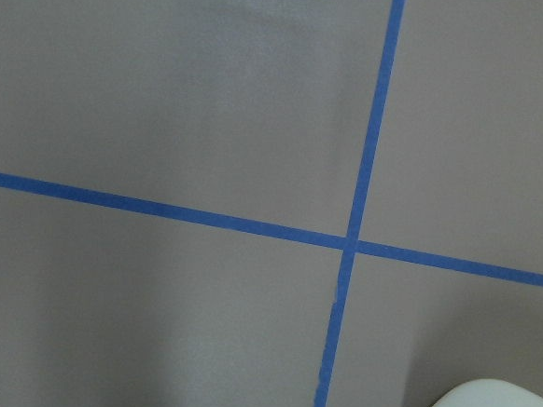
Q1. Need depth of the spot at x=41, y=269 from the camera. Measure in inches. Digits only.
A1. 12.1

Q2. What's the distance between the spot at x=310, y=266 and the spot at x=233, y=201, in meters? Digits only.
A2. 0.078

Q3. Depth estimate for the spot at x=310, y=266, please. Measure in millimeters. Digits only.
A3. 334

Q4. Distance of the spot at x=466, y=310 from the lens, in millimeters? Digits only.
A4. 351

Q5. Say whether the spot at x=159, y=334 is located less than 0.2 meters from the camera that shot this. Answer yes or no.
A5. no

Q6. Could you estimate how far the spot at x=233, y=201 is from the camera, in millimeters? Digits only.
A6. 326

